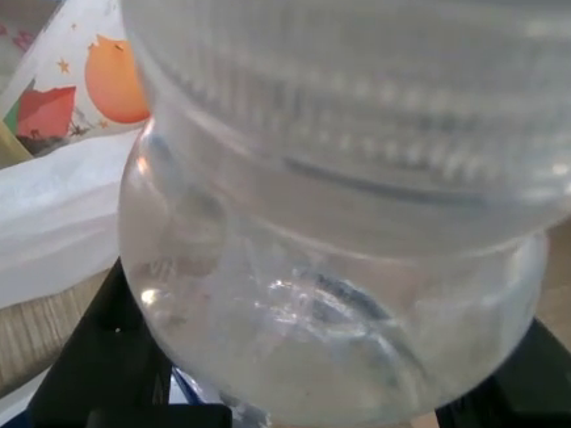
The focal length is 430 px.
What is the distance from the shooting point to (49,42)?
17.7 centimetres

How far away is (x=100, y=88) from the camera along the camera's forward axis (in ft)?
0.593

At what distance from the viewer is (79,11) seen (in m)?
0.164

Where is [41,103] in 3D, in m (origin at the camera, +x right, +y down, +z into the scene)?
(-0.116, -0.053, 0.194)

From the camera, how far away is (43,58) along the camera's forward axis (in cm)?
18.1

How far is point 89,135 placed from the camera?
0.653 feet

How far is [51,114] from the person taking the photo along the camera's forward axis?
0.645 ft

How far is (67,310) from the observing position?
0.722 feet

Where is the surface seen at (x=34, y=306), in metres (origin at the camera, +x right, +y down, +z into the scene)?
(-0.127, 0.047, 0.207)

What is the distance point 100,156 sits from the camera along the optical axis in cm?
15.3

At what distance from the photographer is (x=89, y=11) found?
0.163 m

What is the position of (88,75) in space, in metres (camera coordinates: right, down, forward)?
(-0.084, -0.059, 0.178)

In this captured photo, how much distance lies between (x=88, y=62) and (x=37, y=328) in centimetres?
13.2
